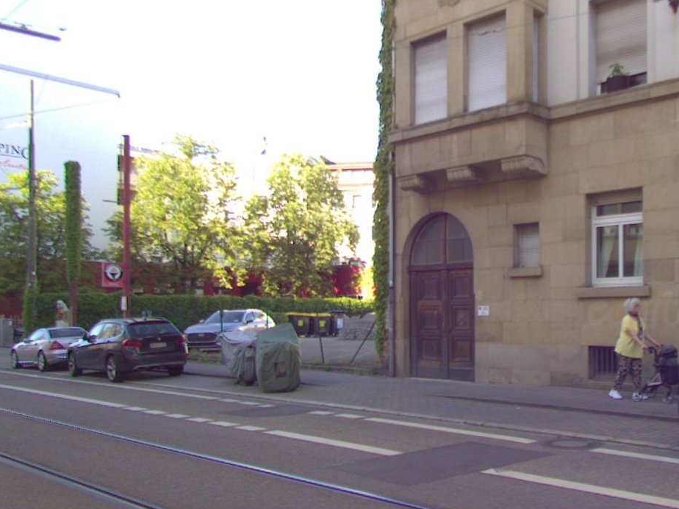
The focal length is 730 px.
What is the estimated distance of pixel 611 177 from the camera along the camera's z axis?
12981 millimetres

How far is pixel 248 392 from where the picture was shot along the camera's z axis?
1551cm

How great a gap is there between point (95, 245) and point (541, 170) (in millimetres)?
45481

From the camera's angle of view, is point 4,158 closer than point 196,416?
No

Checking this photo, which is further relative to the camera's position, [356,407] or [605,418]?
[356,407]

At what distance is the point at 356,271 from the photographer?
56.9 metres

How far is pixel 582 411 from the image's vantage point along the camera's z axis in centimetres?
1082

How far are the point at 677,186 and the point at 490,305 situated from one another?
15.1ft

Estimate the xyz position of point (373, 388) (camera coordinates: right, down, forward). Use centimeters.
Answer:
(73, 269, 1513)

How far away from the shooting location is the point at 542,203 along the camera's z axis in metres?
14.1

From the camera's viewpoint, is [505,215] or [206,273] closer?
[505,215]

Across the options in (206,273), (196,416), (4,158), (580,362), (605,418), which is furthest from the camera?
(206,273)

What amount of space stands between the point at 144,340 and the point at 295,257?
3566 centimetres

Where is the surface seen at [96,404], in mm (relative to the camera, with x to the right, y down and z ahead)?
(-4381, 2704, 14246)

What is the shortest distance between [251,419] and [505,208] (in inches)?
262

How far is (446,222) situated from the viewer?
650 inches

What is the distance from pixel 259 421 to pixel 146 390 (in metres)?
6.88

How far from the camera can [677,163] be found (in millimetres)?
11961

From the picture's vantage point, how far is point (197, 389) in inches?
665

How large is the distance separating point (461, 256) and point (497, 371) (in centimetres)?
267

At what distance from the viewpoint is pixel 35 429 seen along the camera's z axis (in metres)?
10.9

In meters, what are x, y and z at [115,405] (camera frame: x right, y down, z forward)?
(-3.99, 2.69, 14.06)

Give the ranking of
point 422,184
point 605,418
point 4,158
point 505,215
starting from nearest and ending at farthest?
point 605,418, point 505,215, point 422,184, point 4,158
